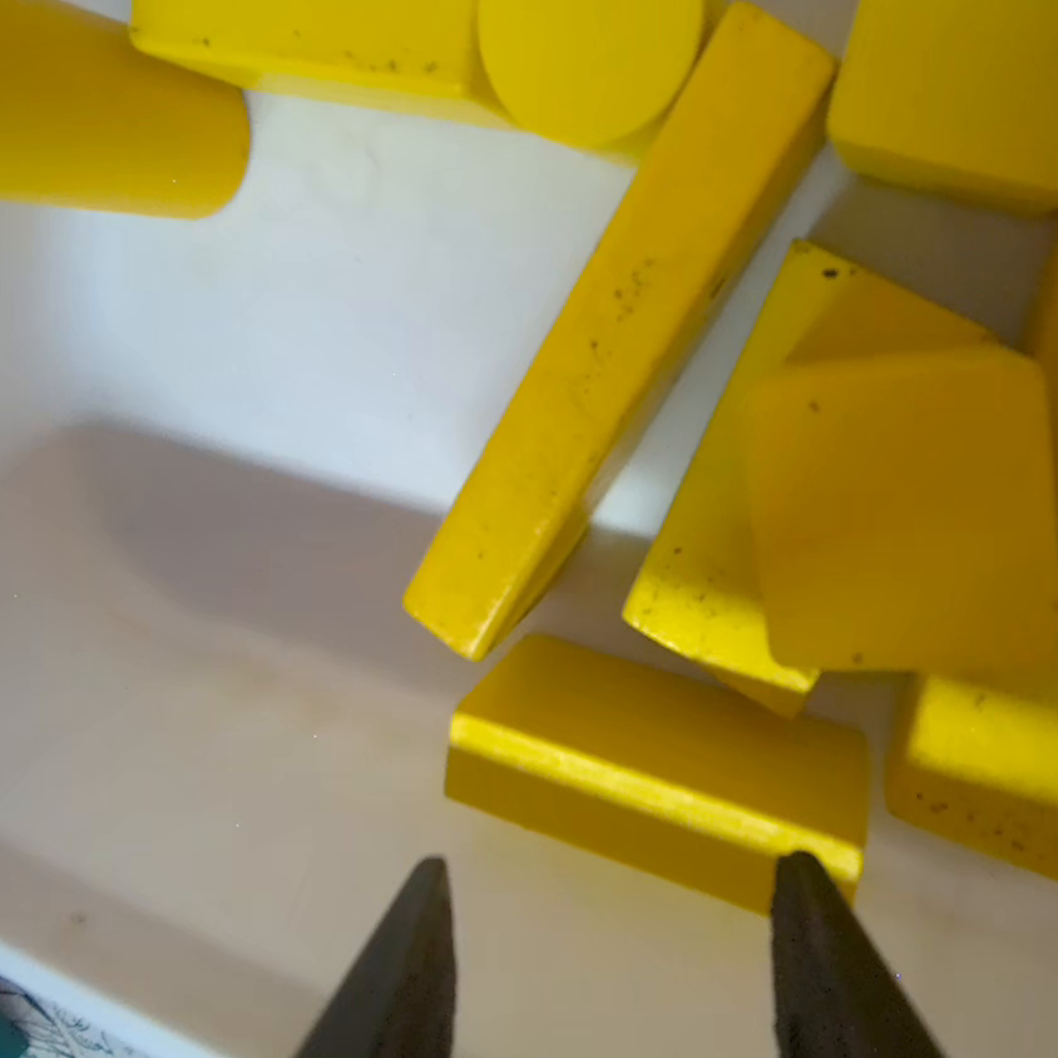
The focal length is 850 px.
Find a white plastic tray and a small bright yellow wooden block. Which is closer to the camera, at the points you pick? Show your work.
White plastic tray: at (43, 469), depth ≈ 17.3 cm
Small bright yellow wooden block: at (603, 751), depth ≈ 12.1 cm
Comparison: 12.1 < 17.3
Closer: small bright yellow wooden block
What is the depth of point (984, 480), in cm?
8.7
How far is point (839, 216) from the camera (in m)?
0.13
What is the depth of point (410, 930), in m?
0.08
